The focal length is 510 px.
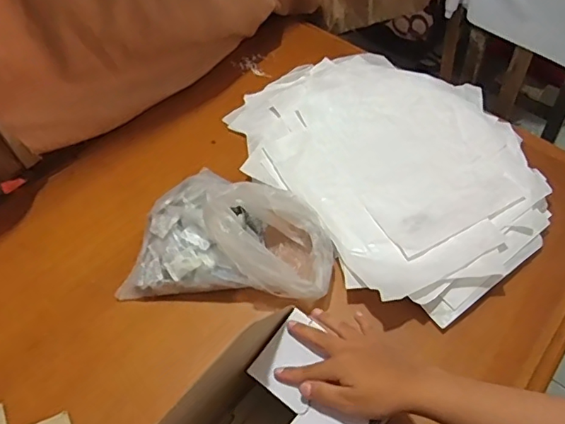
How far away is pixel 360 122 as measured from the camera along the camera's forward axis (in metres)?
0.835

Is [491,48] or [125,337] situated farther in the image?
[491,48]

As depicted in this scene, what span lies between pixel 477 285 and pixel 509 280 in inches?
2.59

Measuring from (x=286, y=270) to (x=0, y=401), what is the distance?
36.5cm

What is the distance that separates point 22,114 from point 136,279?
0.293 m

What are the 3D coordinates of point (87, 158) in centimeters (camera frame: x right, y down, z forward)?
(-31.1, -8.8, 88.0)

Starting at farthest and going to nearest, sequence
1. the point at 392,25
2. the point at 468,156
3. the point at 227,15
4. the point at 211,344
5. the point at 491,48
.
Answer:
the point at 392,25 > the point at 491,48 > the point at 227,15 > the point at 468,156 > the point at 211,344

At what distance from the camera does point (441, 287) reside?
0.651 metres

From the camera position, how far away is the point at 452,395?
17.71 inches

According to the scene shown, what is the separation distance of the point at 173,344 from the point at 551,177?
24.37 inches

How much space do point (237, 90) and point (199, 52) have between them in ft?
0.306

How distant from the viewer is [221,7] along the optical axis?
856 mm

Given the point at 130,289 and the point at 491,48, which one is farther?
the point at 491,48

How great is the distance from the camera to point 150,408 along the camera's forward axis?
63.3 centimetres

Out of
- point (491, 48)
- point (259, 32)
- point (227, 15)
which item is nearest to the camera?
point (227, 15)

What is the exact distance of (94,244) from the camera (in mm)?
773

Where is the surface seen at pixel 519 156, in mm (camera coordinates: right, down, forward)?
(389, -90, 782)

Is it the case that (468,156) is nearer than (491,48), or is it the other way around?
(468,156)

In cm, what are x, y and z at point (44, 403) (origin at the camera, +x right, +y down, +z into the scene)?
(-27.3, 22.4, 64.5)

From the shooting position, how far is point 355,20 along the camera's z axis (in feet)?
3.922

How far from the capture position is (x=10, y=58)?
2.421 feet

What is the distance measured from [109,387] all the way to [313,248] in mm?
300

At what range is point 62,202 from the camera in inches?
32.34
